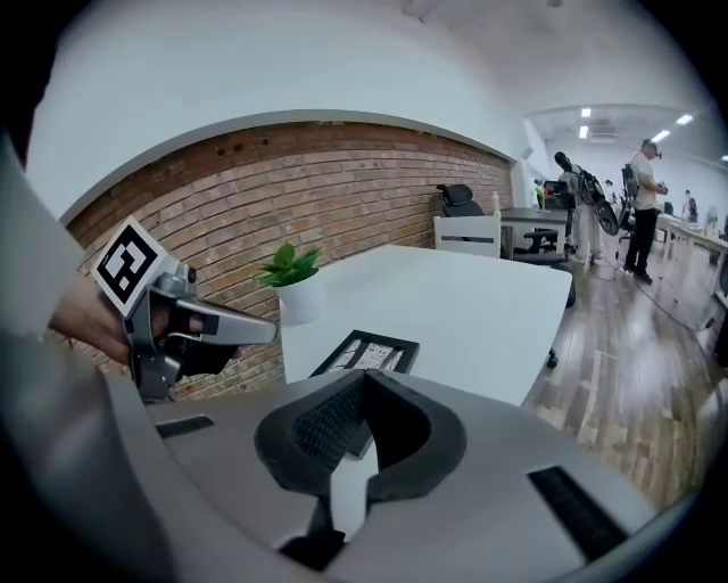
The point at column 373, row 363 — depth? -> 22 cm
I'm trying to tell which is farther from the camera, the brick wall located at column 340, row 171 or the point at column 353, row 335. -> the brick wall located at column 340, row 171
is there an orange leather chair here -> no
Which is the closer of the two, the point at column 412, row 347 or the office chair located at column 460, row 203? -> the point at column 412, row 347
